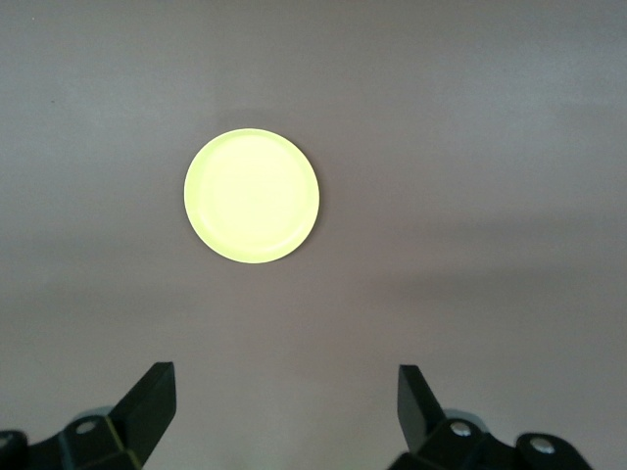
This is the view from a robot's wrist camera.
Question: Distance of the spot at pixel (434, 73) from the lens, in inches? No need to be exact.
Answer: About 20 inches.

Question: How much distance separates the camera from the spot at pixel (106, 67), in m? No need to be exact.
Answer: About 0.50 meters.

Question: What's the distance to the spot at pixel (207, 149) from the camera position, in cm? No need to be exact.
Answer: About 51 centimeters.

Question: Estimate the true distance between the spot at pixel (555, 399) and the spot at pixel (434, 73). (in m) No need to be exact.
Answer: About 0.54 meters.

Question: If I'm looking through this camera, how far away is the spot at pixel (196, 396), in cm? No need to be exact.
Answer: About 60 centimeters.

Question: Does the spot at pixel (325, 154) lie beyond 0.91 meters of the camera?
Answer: No.

